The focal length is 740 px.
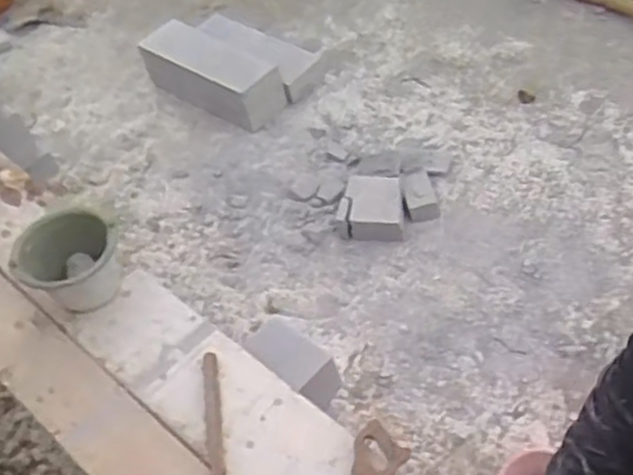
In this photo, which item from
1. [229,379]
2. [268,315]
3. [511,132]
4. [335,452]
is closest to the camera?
[335,452]

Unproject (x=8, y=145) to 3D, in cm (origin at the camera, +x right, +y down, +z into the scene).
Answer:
(-91.7, -27.5, 237.7)

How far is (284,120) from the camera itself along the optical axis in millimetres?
2728

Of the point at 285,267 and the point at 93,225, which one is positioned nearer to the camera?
the point at 93,225

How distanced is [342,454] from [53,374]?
68.9 cm

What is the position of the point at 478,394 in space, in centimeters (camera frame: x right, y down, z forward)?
(45.1, 43.8, 201.2)

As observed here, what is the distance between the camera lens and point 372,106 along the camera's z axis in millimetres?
2771

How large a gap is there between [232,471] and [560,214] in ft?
4.536

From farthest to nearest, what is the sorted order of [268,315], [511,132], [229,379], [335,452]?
[511,132], [268,315], [229,379], [335,452]

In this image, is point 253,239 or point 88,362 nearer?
point 88,362

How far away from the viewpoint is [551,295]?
2184 millimetres

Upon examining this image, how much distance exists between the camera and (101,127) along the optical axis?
2.853m

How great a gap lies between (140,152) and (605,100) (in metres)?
1.726

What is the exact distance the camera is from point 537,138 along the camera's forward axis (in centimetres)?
259.5

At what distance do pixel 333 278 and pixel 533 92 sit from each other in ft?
3.601

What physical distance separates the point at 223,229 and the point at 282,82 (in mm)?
615

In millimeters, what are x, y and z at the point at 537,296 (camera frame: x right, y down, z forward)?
(674, 179, 2189)

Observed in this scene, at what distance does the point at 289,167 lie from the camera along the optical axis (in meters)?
2.637

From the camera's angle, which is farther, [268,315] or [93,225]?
[268,315]

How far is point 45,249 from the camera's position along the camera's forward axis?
5.978 ft

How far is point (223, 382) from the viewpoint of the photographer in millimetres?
1667

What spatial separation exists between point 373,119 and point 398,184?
363 millimetres

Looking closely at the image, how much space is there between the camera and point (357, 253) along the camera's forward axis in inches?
93.28
